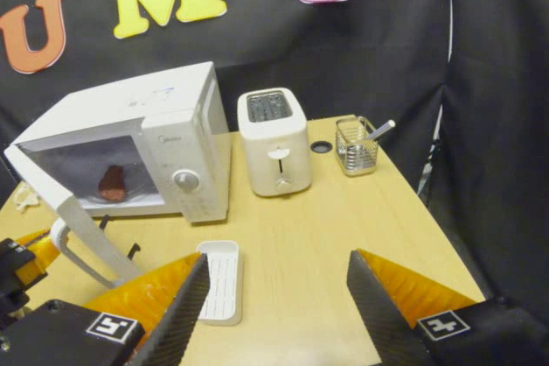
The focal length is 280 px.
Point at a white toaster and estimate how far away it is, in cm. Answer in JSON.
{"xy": [269, 112], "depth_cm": 57.2}
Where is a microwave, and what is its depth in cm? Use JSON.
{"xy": [134, 134], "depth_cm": 42.1}
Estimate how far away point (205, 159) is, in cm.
43.5
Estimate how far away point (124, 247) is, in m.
0.48
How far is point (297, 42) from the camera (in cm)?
78.9
